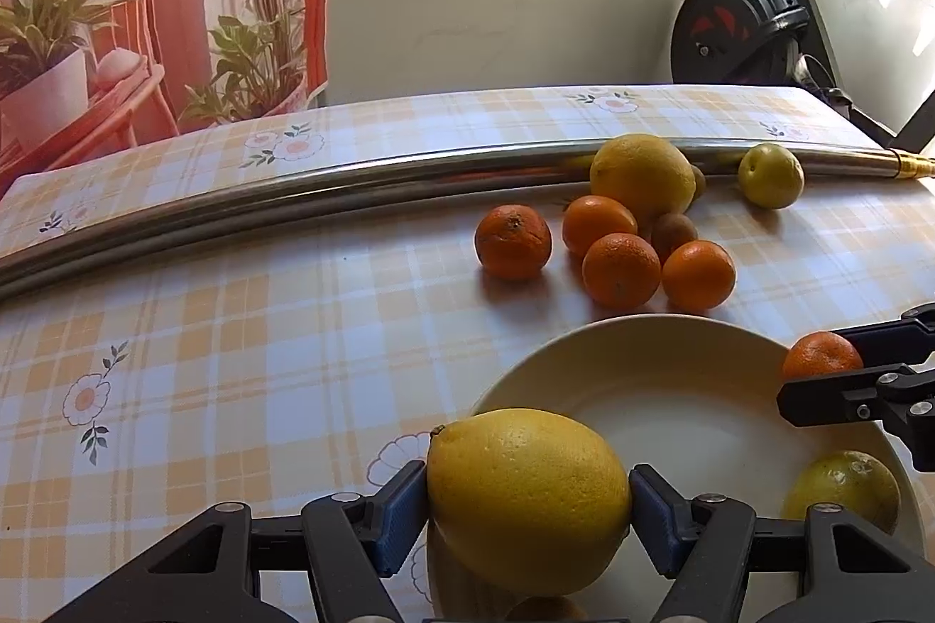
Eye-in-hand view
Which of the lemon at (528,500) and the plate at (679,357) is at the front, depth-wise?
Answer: The lemon
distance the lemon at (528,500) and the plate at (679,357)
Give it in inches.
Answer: 5.1 in
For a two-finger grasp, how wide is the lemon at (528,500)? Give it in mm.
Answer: 51 mm
